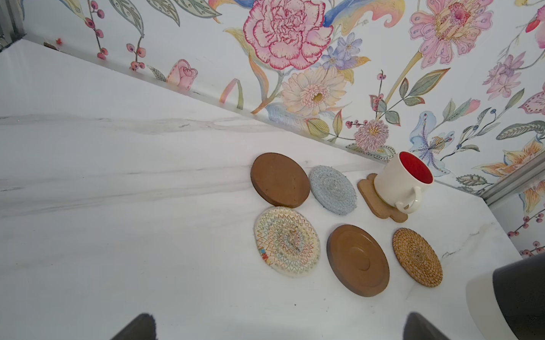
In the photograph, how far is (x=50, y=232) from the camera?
270mm

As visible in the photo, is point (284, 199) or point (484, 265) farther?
point (484, 265)

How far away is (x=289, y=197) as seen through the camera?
0.414m

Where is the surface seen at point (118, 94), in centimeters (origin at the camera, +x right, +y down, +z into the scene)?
(-25.0, -11.5, 43.3)

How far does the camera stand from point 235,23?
46.7 centimetres

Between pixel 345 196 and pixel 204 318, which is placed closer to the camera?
pixel 204 318

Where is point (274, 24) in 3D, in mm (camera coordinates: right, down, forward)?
(5, -241, 470)

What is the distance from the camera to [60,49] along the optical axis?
47.4 centimetres

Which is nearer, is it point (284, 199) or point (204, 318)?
point (204, 318)

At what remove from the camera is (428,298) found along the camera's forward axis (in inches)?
16.02

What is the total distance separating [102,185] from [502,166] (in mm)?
946

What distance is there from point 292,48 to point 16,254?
0.475 metres

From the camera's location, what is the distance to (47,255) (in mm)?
256

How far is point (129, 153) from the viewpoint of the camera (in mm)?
369

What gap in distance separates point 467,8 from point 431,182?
0.295m

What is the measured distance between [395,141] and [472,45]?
0.233 metres

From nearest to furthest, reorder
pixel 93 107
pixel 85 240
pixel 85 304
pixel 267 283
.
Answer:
pixel 85 304 < pixel 85 240 < pixel 267 283 < pixel 93 107

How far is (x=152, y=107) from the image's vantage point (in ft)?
1.456

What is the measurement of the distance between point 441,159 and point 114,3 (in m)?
0.805

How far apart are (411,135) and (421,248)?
0.951 ft

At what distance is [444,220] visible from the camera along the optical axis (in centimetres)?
57.6

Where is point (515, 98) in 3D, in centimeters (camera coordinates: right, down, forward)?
(55.2, -15.1, 57.3)

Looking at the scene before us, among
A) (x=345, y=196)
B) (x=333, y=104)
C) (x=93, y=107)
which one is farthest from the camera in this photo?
(x=333, y=104)
